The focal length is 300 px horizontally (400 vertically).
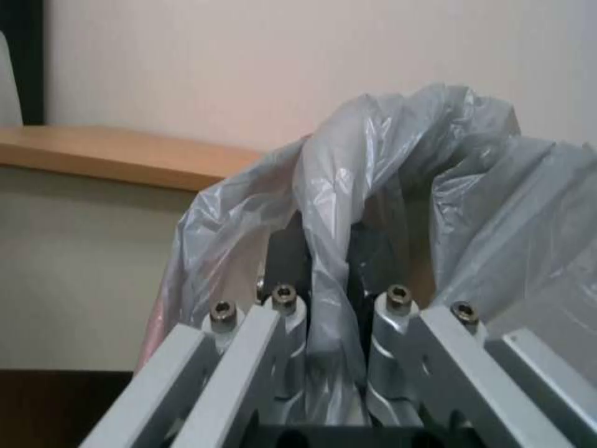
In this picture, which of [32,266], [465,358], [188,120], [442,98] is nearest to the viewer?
[465,358]

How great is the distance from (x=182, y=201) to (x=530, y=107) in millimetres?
741

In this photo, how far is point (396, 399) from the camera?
9.6 centimetres

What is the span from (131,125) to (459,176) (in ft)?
1.900

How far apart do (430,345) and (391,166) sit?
0.063 metres

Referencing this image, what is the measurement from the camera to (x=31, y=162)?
0.226 m

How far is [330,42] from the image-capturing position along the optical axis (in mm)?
584

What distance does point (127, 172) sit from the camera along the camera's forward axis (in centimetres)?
23.6

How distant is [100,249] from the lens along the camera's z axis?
0.859 feet

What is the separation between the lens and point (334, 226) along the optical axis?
112mm

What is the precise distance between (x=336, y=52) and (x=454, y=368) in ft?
1.931

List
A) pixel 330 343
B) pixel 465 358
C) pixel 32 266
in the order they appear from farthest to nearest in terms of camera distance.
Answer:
1. pixel 32 266
2. pixel 330 343
3. pixel 465 358

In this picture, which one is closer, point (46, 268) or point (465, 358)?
point (465, 358)

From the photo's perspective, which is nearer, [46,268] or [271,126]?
[46,268]

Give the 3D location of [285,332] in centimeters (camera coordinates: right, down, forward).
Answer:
(-0.4, 2.4, 8.9)

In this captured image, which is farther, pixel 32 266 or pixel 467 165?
pixel 32 266

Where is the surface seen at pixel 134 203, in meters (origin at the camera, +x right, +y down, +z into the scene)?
(-0.139, -0.014, 0.257)

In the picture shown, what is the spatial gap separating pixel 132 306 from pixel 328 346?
9.40 inches

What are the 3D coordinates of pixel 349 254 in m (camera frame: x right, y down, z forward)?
(0.019, 0.008, 0.112)

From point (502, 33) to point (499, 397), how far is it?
749mm

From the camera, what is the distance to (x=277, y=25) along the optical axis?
1.864 feet

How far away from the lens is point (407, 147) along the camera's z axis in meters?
0.126

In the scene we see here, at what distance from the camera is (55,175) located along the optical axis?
0.798 ft
